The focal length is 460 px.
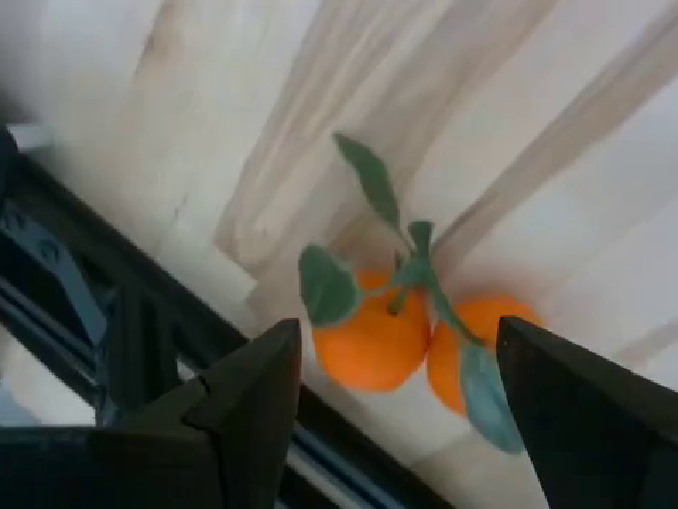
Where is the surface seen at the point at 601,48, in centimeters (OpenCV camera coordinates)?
(7.9, -6.2, 13.4)

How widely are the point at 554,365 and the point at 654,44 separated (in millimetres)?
110

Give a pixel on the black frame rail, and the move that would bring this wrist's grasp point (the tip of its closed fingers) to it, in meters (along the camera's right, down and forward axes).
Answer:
(84,304), offset (-0.125, 0.002, 0.093)

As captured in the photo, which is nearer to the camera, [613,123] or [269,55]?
[613,123]

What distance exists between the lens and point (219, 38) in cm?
17.1

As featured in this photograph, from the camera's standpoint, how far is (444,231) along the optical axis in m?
0.173

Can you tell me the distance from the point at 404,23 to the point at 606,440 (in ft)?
0.440

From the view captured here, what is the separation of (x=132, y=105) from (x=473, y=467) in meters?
0.225

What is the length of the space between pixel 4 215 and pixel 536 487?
0.904 ft

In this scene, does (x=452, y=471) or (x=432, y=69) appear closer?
(x=432, y=69)

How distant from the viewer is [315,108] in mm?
170

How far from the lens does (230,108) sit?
181mm

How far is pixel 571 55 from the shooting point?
137mm

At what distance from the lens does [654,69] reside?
132 mm

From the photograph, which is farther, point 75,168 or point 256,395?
point 75,168

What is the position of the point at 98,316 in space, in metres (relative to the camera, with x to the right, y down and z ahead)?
(-0.103, 0.026, 0.198)

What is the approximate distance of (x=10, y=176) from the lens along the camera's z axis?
0.205m

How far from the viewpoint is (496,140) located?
15.4cm
